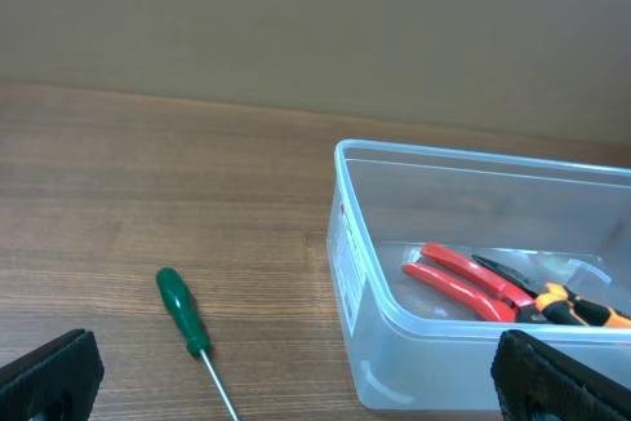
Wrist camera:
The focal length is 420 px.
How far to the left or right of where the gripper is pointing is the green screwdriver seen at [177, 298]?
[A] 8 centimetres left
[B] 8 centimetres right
[A] 8 centimetres left
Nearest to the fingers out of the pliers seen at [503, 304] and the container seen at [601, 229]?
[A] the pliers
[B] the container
[A] the pliers
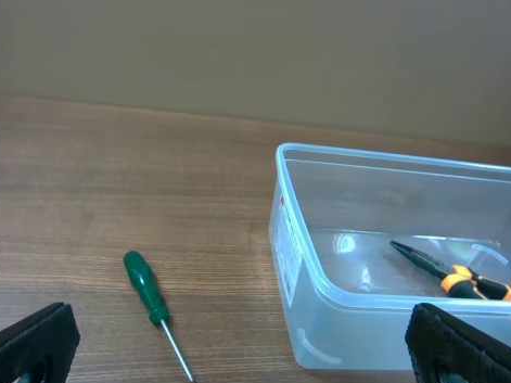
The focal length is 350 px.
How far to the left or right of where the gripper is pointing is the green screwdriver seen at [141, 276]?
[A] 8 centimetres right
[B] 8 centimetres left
[B] 8 centimetres left
